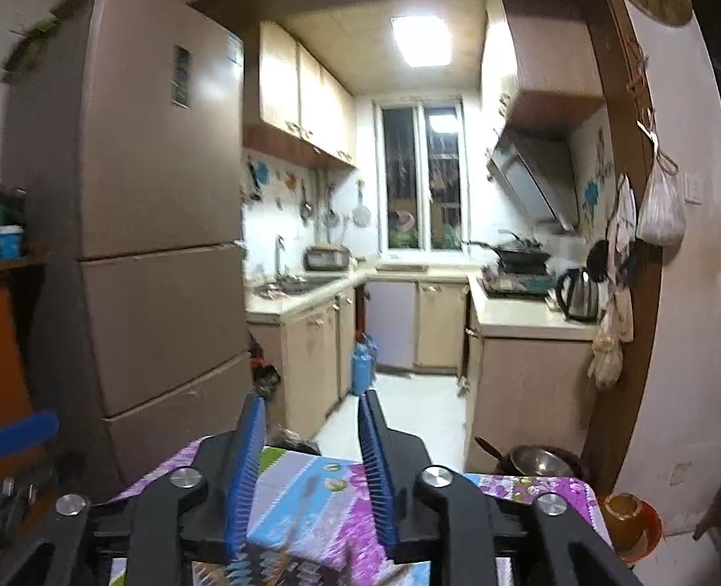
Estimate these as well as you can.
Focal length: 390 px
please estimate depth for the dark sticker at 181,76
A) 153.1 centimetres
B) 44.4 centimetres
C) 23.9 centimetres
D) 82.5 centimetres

D) 82.5 centimetres

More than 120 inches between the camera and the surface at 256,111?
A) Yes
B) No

B) No

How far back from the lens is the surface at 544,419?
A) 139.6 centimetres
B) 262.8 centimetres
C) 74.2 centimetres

A) 139.6 centimetres

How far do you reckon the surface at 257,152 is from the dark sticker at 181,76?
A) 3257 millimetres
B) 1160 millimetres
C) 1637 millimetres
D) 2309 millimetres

C) 1637 millimetres

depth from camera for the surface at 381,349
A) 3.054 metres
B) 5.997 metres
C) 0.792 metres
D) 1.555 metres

A) 3.054 metres

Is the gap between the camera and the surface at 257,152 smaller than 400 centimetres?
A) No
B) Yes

B) Yes

